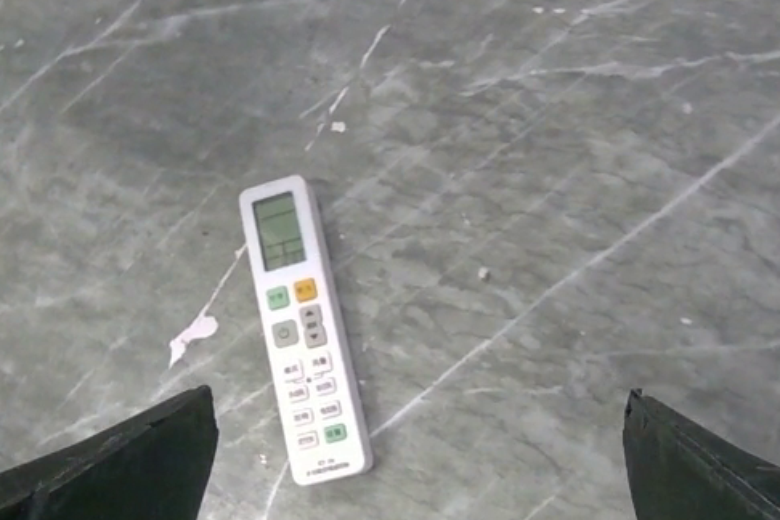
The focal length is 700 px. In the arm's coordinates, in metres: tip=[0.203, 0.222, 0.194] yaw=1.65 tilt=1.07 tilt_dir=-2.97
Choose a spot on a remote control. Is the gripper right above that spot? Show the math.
Remote control: at (286, 241)
Where the gripper would land: (495, 434)
Gap right in the image ≈ -0.099 m
Gap up in the image ≈ 0.093 m
Image right, in the arm's axes = (cos(yaw), sin(yaw)) = (cos(1.65), sin(1.65)) = (-0.079, 0.997)
Image up, in the arm's axes = (-sin(yaw), cos(yaw)) = (-0.997, -0.079)
Move = gap right · image right + gap up · image up = -0.099 · (-0.079, 0.997) + 0.093 · (-0.997, -0.079) = (-0.085, -0.106) m
New position = tip + move = (0.203, 0.222) + (-0.085, -0.106) = (0.118, 0.116) m
Length of the move = √((-0.085)² + (-0.106)²) = 0.136 m
Lined up (within 0.02 m)? 0.136 ≥ 0.02, so no
